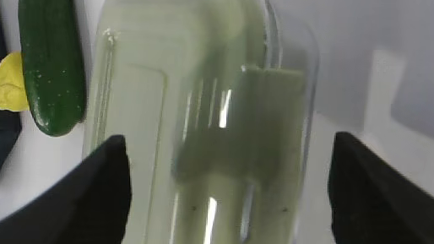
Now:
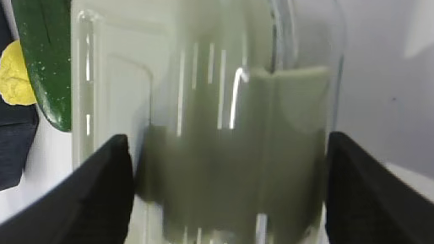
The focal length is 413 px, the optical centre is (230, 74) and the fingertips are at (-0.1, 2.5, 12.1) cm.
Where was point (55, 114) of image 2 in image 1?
[44, 118]
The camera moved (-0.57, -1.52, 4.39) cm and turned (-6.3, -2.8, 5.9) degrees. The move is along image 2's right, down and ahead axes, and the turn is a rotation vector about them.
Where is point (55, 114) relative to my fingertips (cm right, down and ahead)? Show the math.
Same point in image 1: (44, 118)
Lens distortion: small
Corrected for the turn = (44, 118) rotated by (6.3, 2.8, -5.9) degrees = (72, 89)
Disparity in y = 89 - 114 = -25 px
Pixels from centre = 89 - 74 = 15 px
Depth = (focal length * move down - pixels from centre * move ahead) / disparity = (413 * (-1.52) - 15 * 4.39) / (-25) = (-627.76 - 65.85) / (-25) = -693.61 / (-25) = 27.7 cm
Right of the camera = (x - centre x) * depth / focal length = (55 - 230) * 27.7 / 413 = -11.7 cm
Down from the camera = (y - centre y) * depth / focal length = (114 - 74) * 27.7 / 413 = 2.7 cm
Offset = (right, down, depth) - fingertips = (-11.7, 2.7, 27.7) - (-0.1, 2.5, 12.1) = (-11.6, 0.2, 15.6) cm
Between the fingers? no
